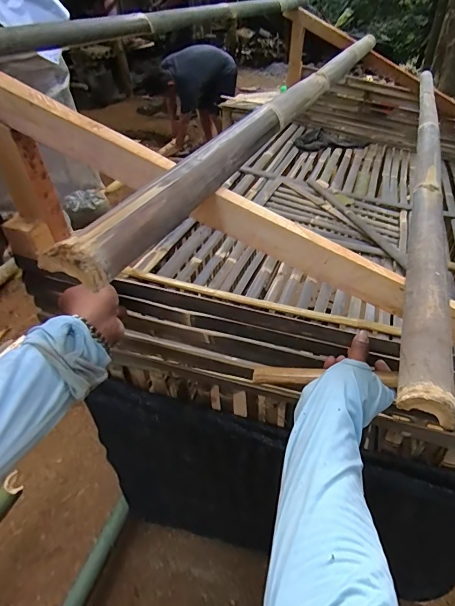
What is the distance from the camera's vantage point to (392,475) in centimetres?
63.8

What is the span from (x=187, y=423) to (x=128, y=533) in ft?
2.550

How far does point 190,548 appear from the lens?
1.274m

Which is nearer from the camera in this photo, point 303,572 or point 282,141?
point 303,572

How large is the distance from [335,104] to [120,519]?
6.101ft

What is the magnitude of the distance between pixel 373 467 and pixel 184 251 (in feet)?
2.145

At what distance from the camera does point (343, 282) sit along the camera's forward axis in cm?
44.9

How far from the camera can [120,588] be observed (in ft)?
4.074

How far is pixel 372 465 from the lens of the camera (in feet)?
2.133

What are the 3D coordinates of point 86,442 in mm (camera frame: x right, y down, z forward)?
(-478, 510, 1594)

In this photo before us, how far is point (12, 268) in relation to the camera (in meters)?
2.347

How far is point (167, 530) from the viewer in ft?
4.308

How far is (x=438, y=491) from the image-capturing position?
23.68 inches

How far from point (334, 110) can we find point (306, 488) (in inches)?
70.99

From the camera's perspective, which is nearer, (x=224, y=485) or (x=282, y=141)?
(x=224, y=485)

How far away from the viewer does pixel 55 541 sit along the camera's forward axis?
4.489ft

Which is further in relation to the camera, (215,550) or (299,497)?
(215,550)

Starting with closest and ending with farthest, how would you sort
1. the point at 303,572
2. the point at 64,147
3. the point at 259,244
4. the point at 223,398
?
the point at 303,572 < the point at 259,244 < the point at 64,147 < the point at 223,398

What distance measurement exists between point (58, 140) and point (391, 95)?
5.266 feet

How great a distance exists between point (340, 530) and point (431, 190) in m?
0.533

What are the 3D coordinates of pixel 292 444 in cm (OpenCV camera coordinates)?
(7.7, 14.7, 39.6)

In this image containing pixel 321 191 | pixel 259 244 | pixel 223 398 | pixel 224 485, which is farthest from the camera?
pixel 321 191

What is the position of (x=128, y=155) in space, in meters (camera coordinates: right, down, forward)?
(-0.108, -0.184, 0.474)
